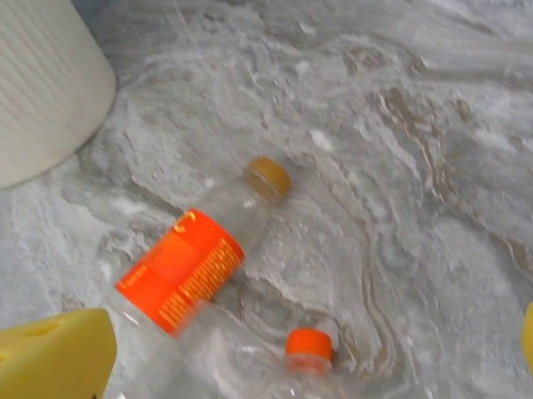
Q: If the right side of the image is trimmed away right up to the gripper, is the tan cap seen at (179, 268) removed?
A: No.
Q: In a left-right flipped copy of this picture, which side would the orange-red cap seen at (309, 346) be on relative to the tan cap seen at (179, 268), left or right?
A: Left.
